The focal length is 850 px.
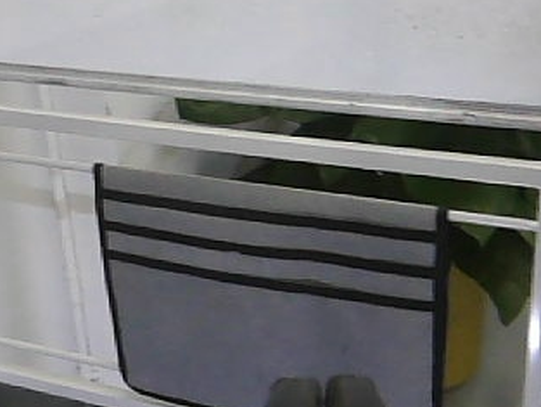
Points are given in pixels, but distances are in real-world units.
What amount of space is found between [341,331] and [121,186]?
0.30 metres

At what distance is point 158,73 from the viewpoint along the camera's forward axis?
915 mm

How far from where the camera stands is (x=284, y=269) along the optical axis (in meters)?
0.92

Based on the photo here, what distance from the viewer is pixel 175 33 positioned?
0.89 meters

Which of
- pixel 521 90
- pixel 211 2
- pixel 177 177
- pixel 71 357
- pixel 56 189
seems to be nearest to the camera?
pixel 521 90

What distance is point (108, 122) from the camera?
3.164 ft

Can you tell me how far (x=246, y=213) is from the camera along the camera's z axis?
3.007ft

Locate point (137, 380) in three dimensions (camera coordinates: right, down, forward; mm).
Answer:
(-164, 219, 1061)

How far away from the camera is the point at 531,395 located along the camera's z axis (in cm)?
86.1

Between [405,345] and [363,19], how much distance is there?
337 millimetres

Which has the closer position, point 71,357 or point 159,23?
point 159,23

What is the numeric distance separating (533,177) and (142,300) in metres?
0.48

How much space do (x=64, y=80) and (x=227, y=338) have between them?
340mm

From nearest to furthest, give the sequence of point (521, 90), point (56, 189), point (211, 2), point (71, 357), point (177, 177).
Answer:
point (521, 90)
point (211, 2)
point (177, 177)
point (71, 357)
point (56, 189)

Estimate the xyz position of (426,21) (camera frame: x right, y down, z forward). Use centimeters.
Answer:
(14.1, -16.5, 77.2)

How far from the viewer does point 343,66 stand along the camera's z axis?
82.3cm

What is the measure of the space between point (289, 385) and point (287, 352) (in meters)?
0.85

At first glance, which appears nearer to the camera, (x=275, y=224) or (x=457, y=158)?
(x=457, y=158)

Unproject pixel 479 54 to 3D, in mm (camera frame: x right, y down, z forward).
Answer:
(188, -134, 762)

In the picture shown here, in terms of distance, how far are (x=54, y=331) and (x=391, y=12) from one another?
103.1 centimetres

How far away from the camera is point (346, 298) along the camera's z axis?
0.90 m

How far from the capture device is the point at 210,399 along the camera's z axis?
1.02 metres
